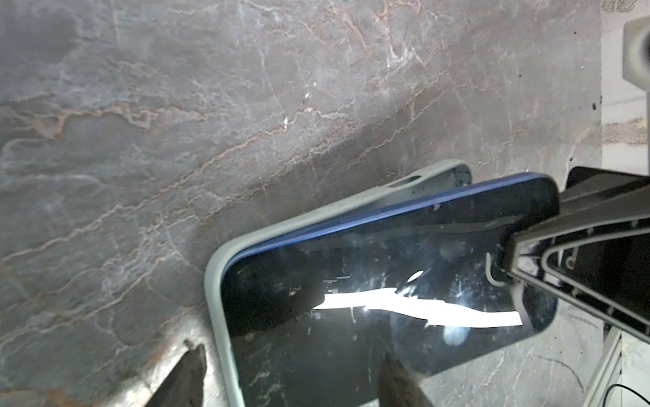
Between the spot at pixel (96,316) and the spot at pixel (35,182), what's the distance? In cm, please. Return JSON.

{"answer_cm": 3.9}

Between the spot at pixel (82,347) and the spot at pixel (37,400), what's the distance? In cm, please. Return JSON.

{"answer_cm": 1.4}

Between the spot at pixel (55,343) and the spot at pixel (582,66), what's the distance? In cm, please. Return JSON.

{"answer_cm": 53.5}

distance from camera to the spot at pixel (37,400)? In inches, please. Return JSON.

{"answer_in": 3.2}

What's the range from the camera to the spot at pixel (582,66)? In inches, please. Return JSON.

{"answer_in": 16.2}

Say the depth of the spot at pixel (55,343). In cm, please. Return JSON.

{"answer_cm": 8.4}

